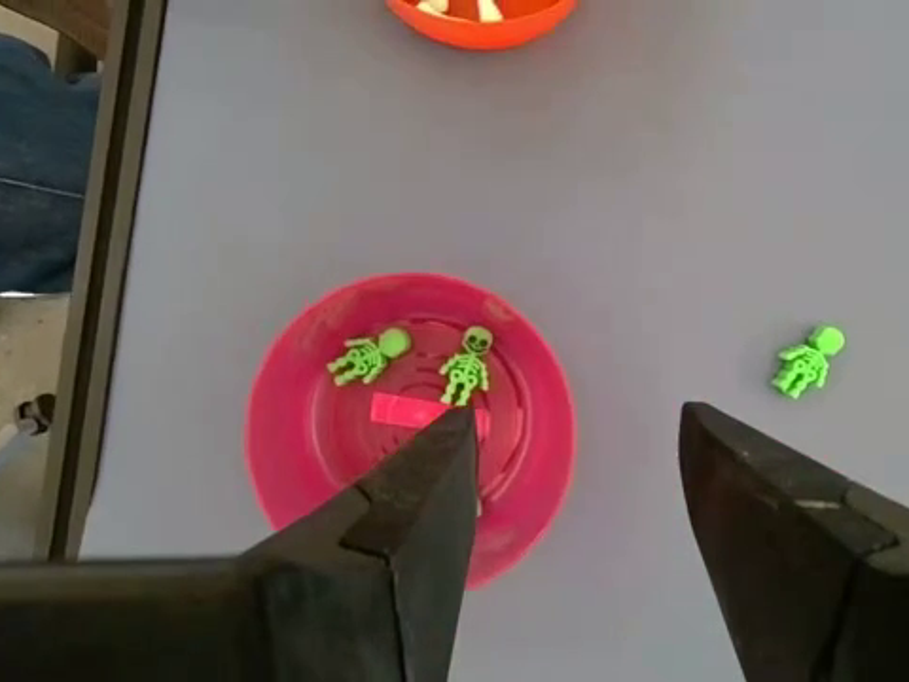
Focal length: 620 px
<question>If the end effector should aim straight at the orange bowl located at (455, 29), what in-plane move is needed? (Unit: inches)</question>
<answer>left: 1.3 inches, up: 3.3 inches</answer>
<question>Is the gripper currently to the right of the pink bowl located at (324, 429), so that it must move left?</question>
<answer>yep</answer>
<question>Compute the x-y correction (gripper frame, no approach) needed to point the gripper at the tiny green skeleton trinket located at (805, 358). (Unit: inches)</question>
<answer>right: 4.4 inches, down: 1.7 inches</answer>
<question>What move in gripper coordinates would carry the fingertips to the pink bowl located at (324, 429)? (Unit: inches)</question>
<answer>left: 3.6 inches, down: 2.8 inches, forward: 5.2 inches</answer>
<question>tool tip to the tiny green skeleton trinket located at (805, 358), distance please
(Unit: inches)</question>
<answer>7.4 inches</answer>
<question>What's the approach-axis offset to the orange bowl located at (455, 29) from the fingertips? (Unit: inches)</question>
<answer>6.5 inches</answer>
